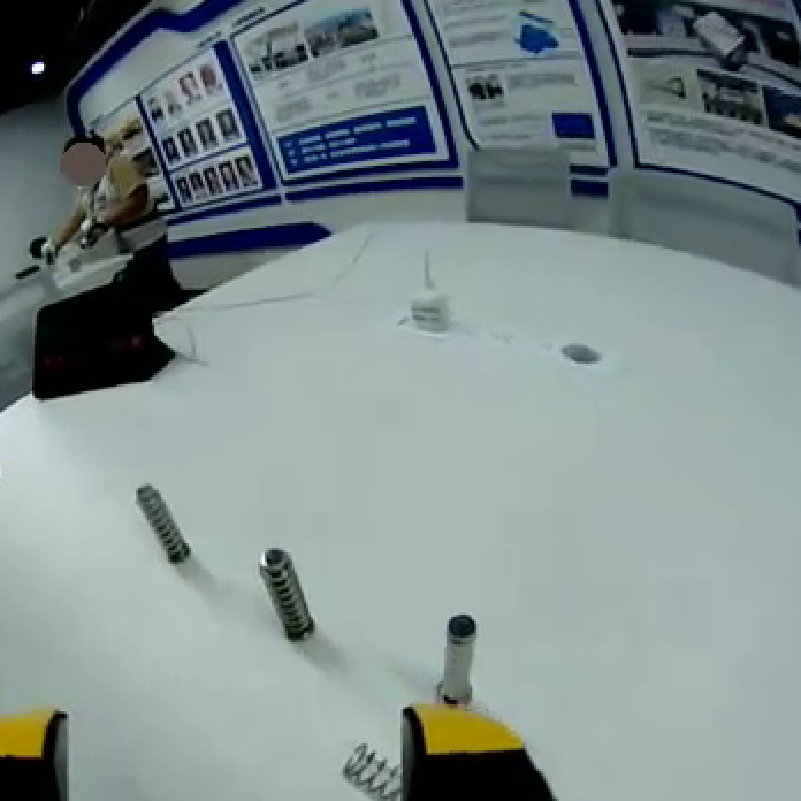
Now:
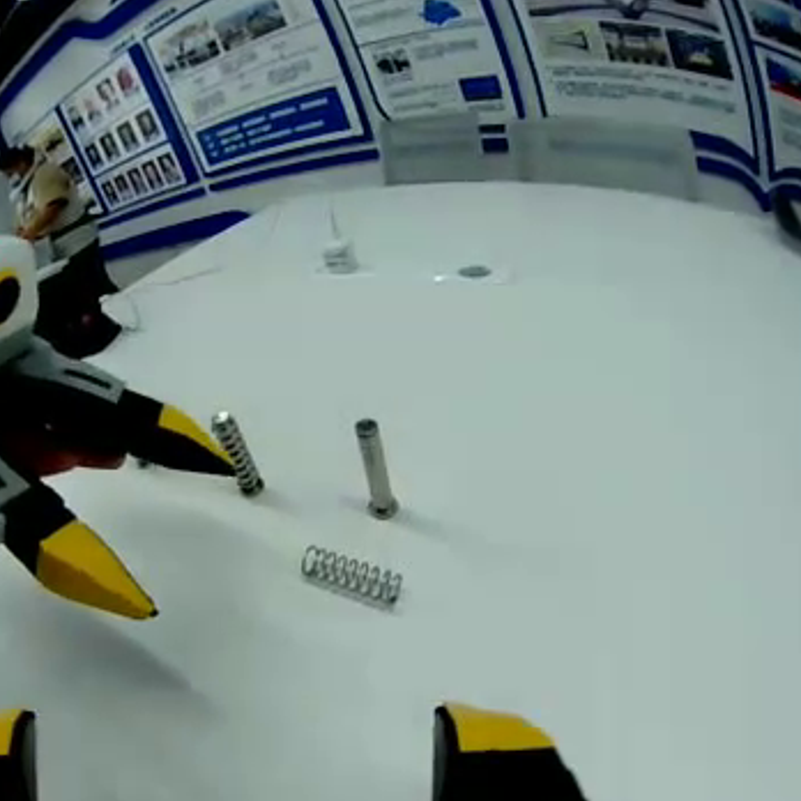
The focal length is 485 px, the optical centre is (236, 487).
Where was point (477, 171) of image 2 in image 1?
[564, 215]
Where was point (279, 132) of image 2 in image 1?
[363, 147]
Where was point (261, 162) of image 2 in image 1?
[341, 176]
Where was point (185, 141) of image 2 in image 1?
[265, 145]
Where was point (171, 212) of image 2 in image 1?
[244, 217]
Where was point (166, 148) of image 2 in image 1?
[245, 150]
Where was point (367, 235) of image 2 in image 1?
[459, 286]
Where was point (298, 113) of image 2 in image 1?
[383, 130]
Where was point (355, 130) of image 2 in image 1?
[441, 154]
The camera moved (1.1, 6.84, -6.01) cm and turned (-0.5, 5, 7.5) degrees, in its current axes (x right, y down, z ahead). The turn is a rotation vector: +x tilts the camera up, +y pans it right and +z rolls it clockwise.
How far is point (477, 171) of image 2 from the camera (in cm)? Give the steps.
Match in image 1: (564, 215)
Lens distortion: too large to triangulate
Depth by eye ≈ 140.1 cm
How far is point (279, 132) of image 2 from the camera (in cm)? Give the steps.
Match in image 1: (363, 147)
Lens distortion: too large to triangulate
Depth by eye ≈ 204.7 cm
